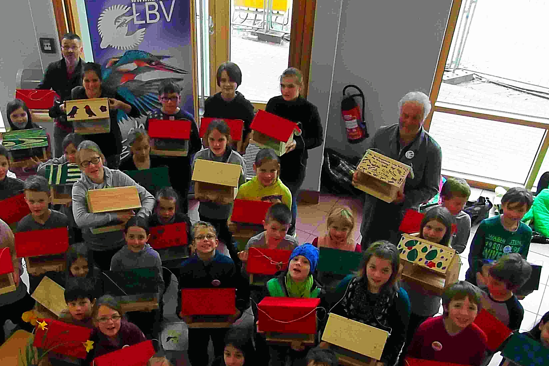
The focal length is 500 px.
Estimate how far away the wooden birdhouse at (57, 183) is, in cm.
353.5
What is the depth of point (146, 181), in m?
3.62
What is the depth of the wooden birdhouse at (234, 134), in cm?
374.8
